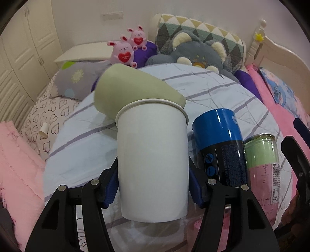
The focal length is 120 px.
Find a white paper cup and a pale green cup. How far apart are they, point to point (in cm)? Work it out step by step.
White paper cup: at (153, 163), depth ≈ 7.6 cm
Pale green cup: at (132, 91), depth ≈ 12.3 cm
Offset in the image plane ≈ 6.6 cm
Depth offset = 12.3 - 7.6 = 4.7 cm
Total distance = √(offset in the image plane² + depth offset²) = √(6.6² + 4.7²) = 8.1 cm
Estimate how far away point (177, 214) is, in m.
0.069
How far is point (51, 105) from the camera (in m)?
0.721
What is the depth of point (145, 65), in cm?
61.1
